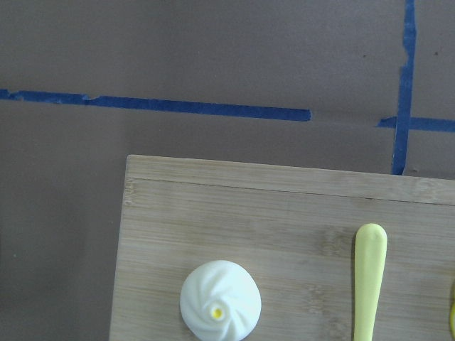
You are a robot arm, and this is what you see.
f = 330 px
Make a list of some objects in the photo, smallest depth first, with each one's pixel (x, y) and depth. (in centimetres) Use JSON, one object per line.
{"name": "white swirled object", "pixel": [220, 300], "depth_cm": 22.2}
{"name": "yellow-green plastic handle", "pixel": [371, 239], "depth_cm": 23.6}
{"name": "wooden cutting board", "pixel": [293, 229], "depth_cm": 25.2}
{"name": "blue tape", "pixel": [418, 123], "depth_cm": 26.1}
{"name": "blue tape", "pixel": [402, 123], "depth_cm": 26.2}
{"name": "blue tape", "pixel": [210, 109], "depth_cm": 28.2}

